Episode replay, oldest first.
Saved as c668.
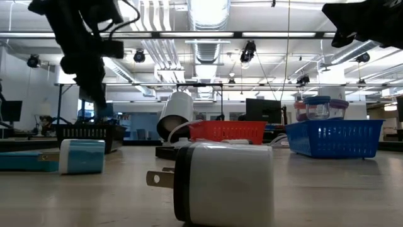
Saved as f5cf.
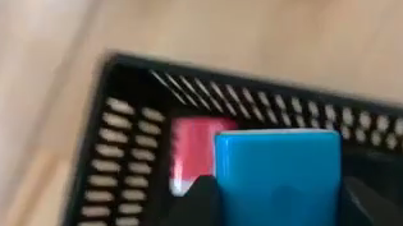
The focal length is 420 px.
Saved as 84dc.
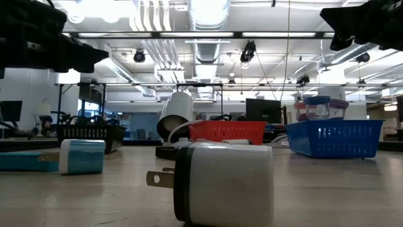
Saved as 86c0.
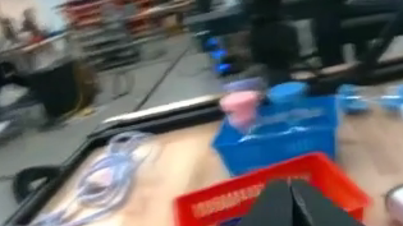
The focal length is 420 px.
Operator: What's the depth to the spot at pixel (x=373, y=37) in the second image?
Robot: roughly 19.4 cm
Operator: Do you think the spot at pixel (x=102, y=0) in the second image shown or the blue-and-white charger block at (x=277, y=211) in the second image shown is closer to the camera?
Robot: the blue-and-white charger block at (x=277, y=211) in the second image shown
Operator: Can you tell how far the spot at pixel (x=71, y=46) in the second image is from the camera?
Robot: roughly 24.9 cm
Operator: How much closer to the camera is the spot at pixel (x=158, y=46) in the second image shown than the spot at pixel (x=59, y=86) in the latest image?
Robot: 392.2 cm
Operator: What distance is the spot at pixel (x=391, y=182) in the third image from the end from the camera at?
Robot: roughly 18.1 cm
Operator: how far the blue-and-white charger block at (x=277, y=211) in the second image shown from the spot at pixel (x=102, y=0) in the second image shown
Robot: roughly 19.1 cm
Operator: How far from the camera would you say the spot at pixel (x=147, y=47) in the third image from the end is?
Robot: roughly 23.3 cm
